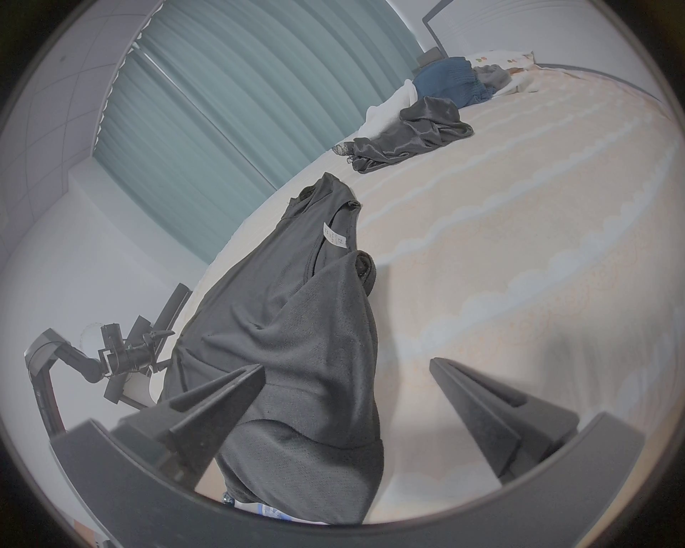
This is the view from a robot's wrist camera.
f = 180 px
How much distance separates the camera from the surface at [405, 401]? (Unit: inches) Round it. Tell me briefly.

The distance between the lens and the surface at [405, 401] is 3 in.

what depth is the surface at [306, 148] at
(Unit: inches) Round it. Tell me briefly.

The distance between the lens and the surface at [306, 148] is 53 in.

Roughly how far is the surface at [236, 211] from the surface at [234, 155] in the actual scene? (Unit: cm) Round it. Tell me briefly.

Going straight from the surface at [236, 211] to the surface at [234, 155] covers 60 cm.

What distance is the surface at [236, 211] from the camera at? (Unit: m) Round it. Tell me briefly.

The range from the camera to the surface at [236, 211] is 1.77 m.

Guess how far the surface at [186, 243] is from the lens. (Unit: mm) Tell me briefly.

The range from the camera to the surface at [186, 243] is 2039 mm.

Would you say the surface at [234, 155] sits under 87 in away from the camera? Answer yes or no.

yes

